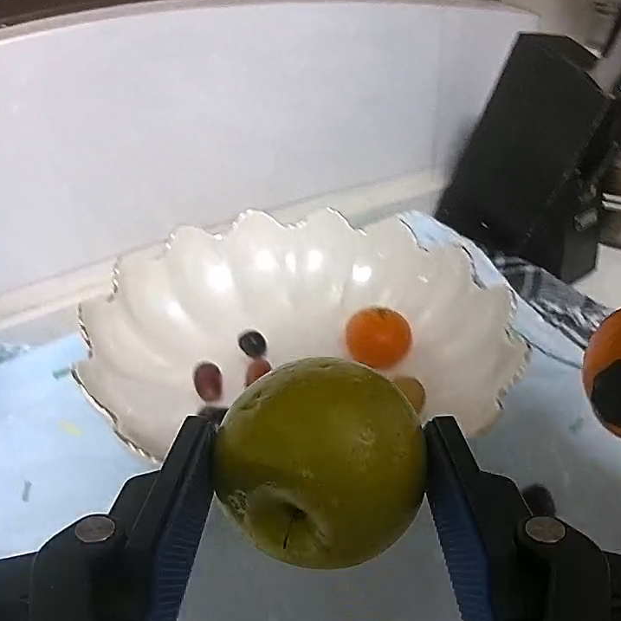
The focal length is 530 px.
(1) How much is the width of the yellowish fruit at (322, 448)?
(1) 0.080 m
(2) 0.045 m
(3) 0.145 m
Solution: (2) 0.045 m
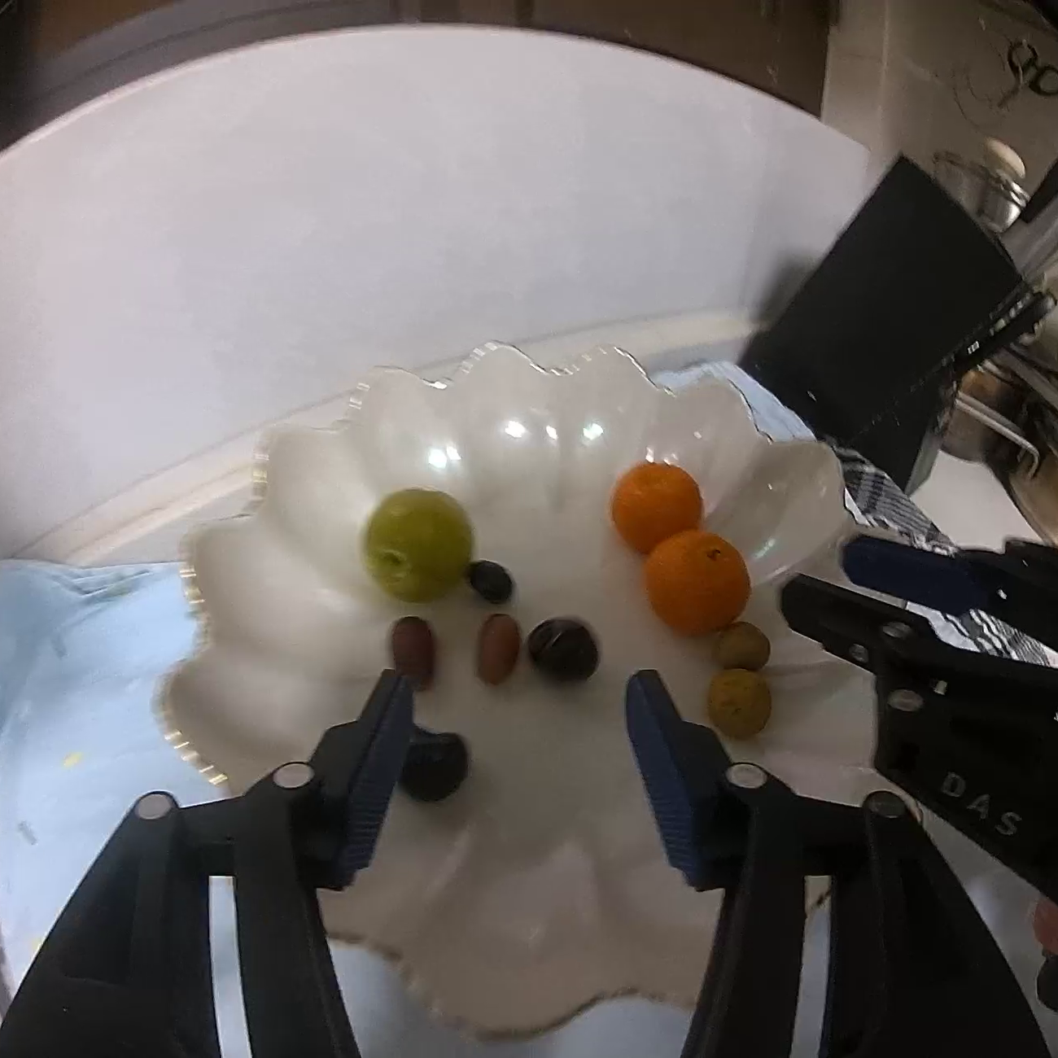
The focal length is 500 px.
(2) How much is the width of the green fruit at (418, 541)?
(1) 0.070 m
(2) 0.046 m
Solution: (2) 0.046 m
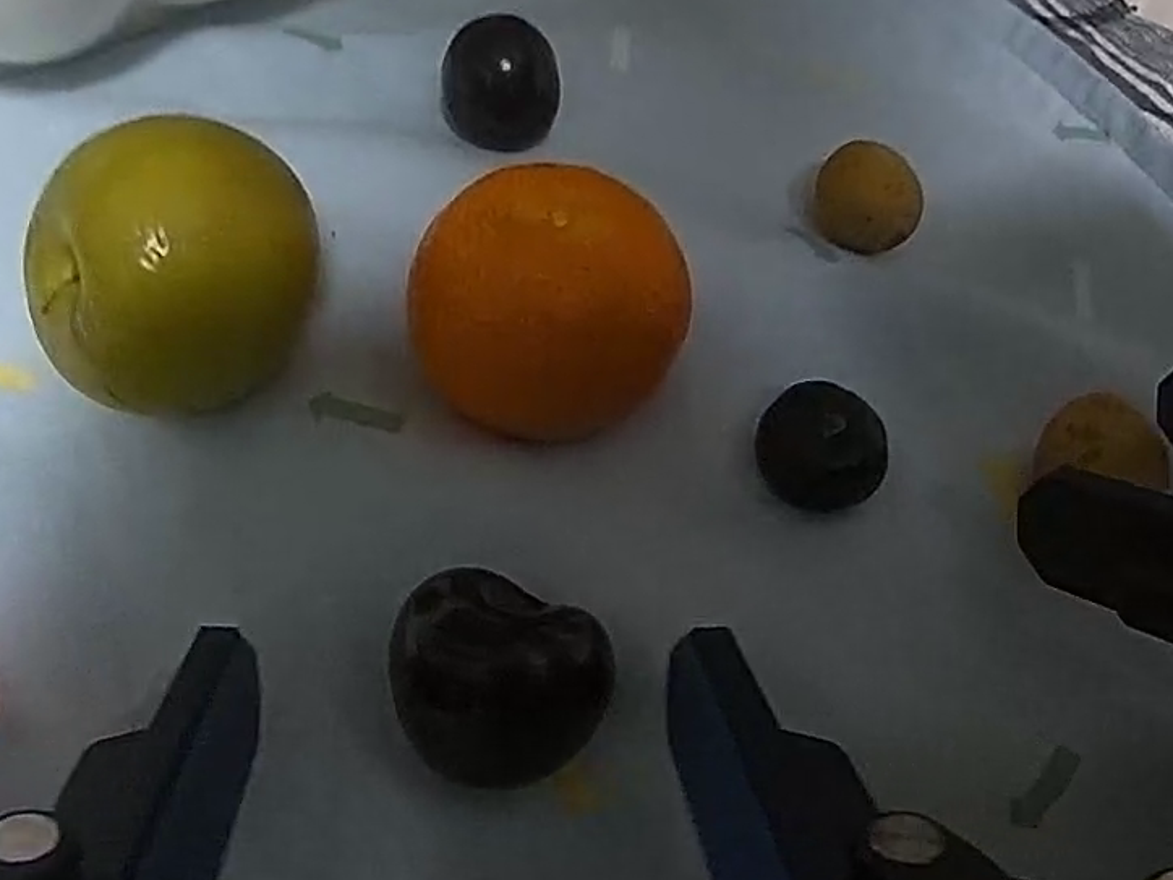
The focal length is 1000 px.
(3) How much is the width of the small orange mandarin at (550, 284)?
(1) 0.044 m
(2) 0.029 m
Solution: (1) 0.044 m
